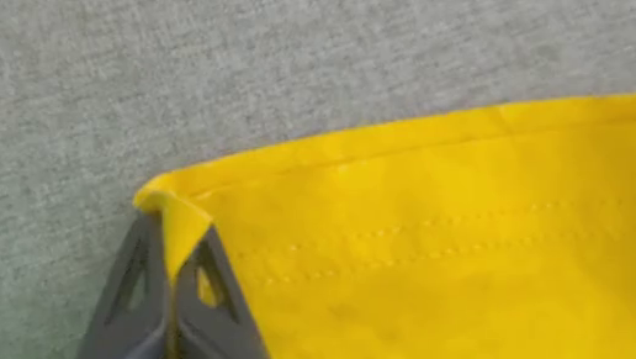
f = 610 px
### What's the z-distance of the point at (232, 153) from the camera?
10.0 centimeters.

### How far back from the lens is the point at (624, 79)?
It's 12.1 centimeters away.

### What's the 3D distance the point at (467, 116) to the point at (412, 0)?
About 2.2 centimeters apart.

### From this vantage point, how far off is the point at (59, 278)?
8.9 centimeters from the camera.

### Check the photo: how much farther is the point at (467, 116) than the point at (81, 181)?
Estimated 2.3 centimeters.

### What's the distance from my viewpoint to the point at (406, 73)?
Looks like 11.0 centimeters.

